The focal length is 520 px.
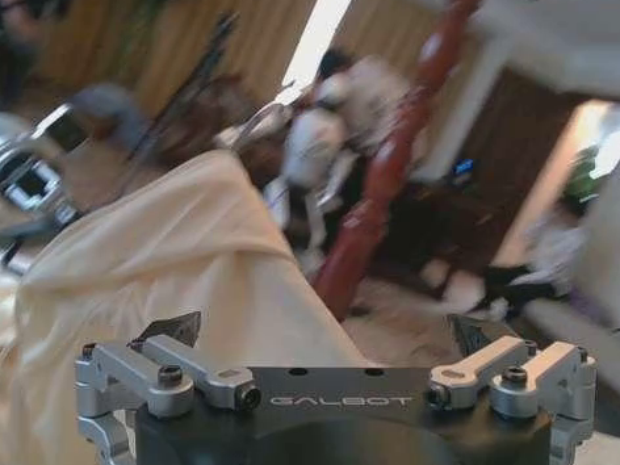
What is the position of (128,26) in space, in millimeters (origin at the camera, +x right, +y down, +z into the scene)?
(-1610, -1822, 4399)

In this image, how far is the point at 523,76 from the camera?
4713 millimetres

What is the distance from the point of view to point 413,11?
476.0 cm

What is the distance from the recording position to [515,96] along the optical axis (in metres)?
4.766

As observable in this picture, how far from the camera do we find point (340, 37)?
188.90 inches

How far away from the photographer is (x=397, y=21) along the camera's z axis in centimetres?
477.8

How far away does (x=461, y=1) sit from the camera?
2.881 ft

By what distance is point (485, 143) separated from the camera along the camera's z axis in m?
4.880

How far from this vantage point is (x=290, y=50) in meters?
4.758

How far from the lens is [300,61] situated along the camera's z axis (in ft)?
15.765
